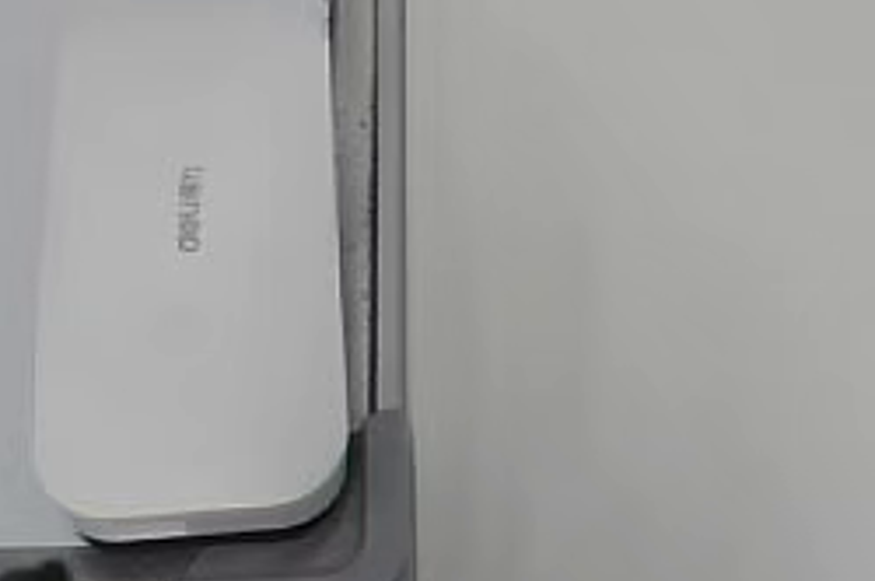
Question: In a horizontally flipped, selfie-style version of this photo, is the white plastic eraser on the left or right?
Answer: right

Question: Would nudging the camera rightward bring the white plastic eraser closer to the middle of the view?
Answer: no

